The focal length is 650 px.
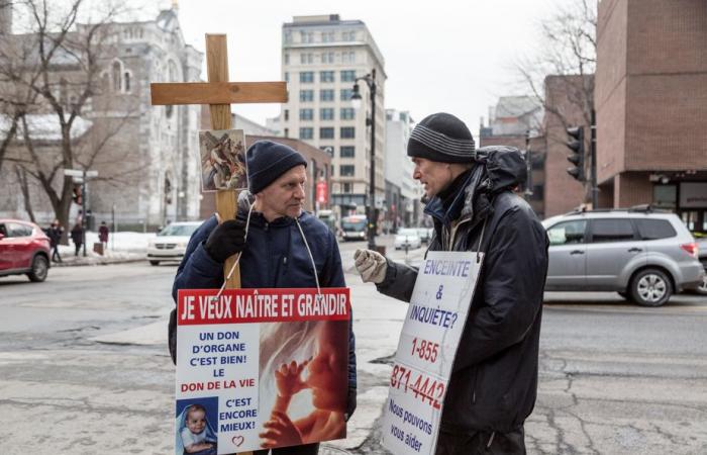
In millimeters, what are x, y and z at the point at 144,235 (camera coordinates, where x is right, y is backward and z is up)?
(-16883, -52375, -613)

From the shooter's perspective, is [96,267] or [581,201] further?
[581,201]

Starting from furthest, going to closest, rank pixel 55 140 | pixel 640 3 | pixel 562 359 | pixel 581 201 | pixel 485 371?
pixel 581 201
pixel 55 140
pixel 640 3
pixel 562 359
pixel 485 371

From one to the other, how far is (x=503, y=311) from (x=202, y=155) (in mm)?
1357

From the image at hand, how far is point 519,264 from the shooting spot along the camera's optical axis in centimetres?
230

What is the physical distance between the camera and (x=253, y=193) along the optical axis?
2.80 meters

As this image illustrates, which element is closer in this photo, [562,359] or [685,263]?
[562,359]

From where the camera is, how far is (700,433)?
485 centimetres

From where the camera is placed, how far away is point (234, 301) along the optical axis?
8.52 feet

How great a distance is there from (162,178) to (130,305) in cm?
5156

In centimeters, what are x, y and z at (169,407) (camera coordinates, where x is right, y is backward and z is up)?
(-154, -539, -150)

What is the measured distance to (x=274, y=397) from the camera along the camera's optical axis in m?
2.65

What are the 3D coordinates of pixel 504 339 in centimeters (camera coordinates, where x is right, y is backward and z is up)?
(54, -231, -40)

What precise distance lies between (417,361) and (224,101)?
1342mm

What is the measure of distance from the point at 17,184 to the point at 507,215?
59.3 meters

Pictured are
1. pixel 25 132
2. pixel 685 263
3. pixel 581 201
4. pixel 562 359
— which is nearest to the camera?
pixel 562 359

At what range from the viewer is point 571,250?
12.4 meters

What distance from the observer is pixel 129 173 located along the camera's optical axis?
3641cm

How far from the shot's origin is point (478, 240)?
2.47m

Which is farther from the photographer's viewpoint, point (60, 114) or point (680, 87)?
point (60, 114)

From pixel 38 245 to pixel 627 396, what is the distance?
634 inches

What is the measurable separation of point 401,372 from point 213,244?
0.94m

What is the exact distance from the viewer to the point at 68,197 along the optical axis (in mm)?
35219
